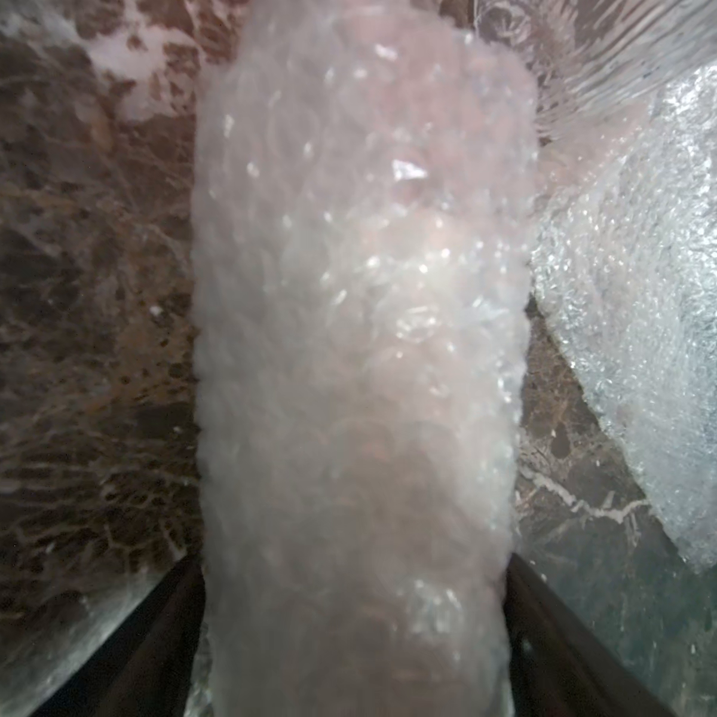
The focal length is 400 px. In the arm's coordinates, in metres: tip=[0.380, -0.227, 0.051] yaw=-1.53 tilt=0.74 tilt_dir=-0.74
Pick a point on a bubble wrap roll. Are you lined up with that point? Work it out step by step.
Bubble wrap roll: pixel (362, 195)
Going straight down, the gripper lands at: (346, 575)
Error right in the picture ≈ -0.014 m (as if seen from straight overhead; perspective puts the point's pixel right of the landing spot)
Error up in the picture ≈ 0.073 m
Picture right, in the arm's axes = (cos(yaw), sin(yaw)) = (cos(-1.53), sin(-1.53)) = (0.041, -0.999)
Picture up, in the arm's axes = (-sin(yaw), cos(yaw)) = (0.999, 0.041)
Move = error right × picture right + error up × picture up = -0.014 × (0.041, -0.999) + 0.073 × (0.999, 0.041) = (0.072, 0.017) m
Goal = tip + move = (0.380, -0.227) + (0.072, 0.017) = (0.452, -0.210) m
Distance to move = √(0.072² + 0.017²) = 0.074 m
Lined up (within 0.02 m)? 0.074 ≥ 0.02, so no
